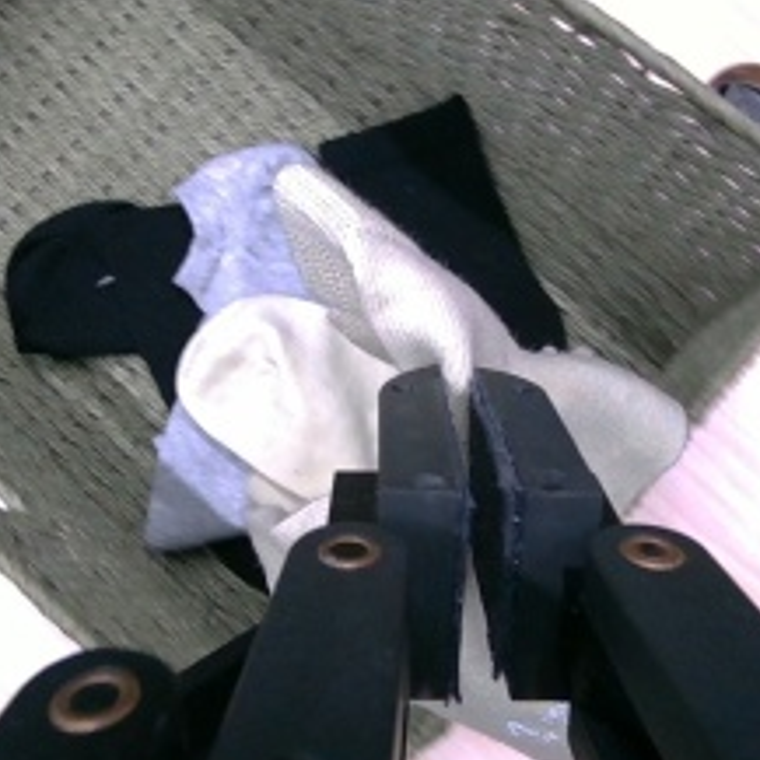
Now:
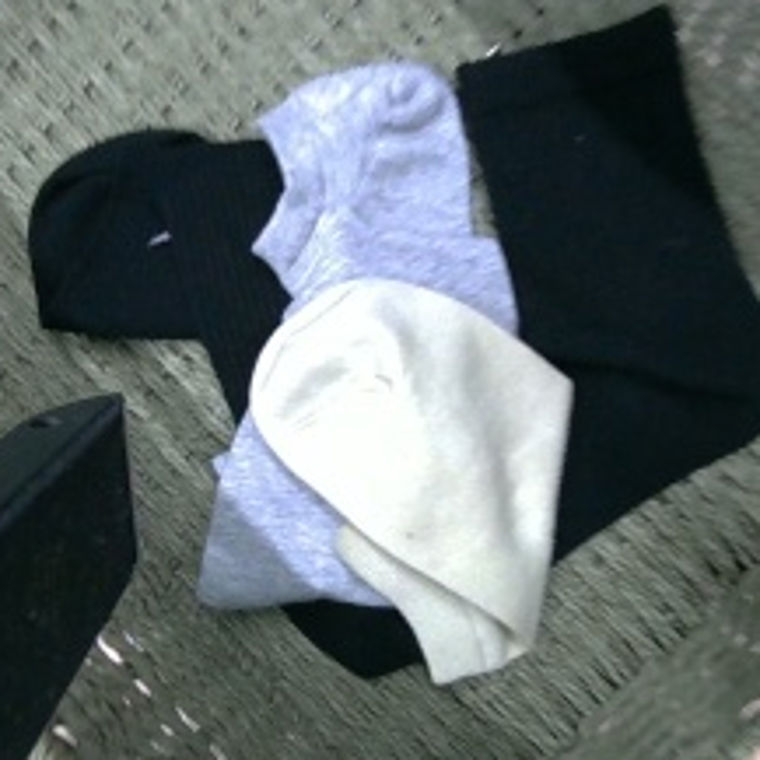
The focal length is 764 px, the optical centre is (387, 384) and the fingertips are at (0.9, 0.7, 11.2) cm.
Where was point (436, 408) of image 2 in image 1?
[310, 380]
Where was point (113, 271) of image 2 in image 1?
[71, 306]
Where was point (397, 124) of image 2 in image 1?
[275, 187]
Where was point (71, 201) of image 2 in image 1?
[37, 257]
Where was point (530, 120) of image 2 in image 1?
[374, 178]
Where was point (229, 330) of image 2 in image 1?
[160, 343]
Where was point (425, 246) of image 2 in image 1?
[300, 272]
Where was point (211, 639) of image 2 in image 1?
[160, 579]
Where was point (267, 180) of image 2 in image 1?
[183, 232]
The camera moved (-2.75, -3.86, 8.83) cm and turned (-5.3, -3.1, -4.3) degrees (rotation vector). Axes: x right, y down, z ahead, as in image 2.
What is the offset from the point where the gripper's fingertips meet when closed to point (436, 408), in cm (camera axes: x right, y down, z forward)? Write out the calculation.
Same point in image 1: (310, 380)
Lens distortion: small
Corrected for the turn = (310, 380) rotated by (5.3, 3.1, 4.3) degrees = (354, 305)
Disparity in y = 305 - 408 = -103 px
Pixels from centre = 305 - 384 = -79 px
Depth = (focal length * move down - pixels from centre * move ahead) / disparity = (764 * (-3.86) - (-79) * 8.83) / (-103) = (-2949.04 - (-697.57)) / (-103) = -2251.47 / (-103) = 21.9 cm
Right of the camera = (x - centre x) * depth / focal length = (436 - 387) * 21.9 / 764 = 1.4 cm
Down from the camera = (y - centre y) * depth / focal length = (408 - 384) * 21.9 / 764 = 0.7 cm
Offset = (right, down, depth) - fingertips = (1.4, 0.7, 21.9) - (0.9, 0.7, 11.2) = (0.5, 0.0, 10.7) cm
Is that point where the fingertips would close? no
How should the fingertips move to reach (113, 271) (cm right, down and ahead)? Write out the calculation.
Same point in image 1: (71, 306)
Lens distortion: small
Corrected for the turn = (71, 306) rotated by (5.3, 3.1, 4.3) degrees = (123, 214)
Disparity in y = 214 - 271 = -57 px
Pixels from centre = 214 - 384 = -170 px
Depth = (focal length * move down - pixels from centre * move ahead) / disparity = (764 * (-3.86) - (-170) * 8.83) / (-57) = (-2949.04 - (-1501.1)) / (-57) = -1447.94 / (-57) = 25.4 cm
Right of the camera = (x - centre x) * depth / focal length = (113 - 387) * 25.4 / 764 = -9.1 cm
Down from the camera = (y - centre y) * depth / focal length = (271 - 384) * 25.4 / 764 = -3.8 cm
Offset = (right, down, depth) - fingertips = (-9.1, -3.8, 25.4) - (0.9, 0.7, 11.2) = (-10.0, -4.5, 14.2) cm
Is that point where the fingertips would close? no
